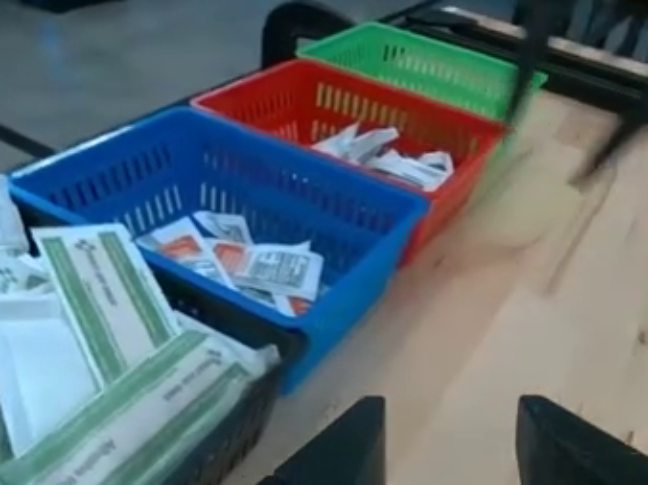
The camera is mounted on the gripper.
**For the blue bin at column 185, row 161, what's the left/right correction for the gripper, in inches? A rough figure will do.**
left by 5

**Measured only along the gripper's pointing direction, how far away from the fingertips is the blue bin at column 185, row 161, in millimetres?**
250

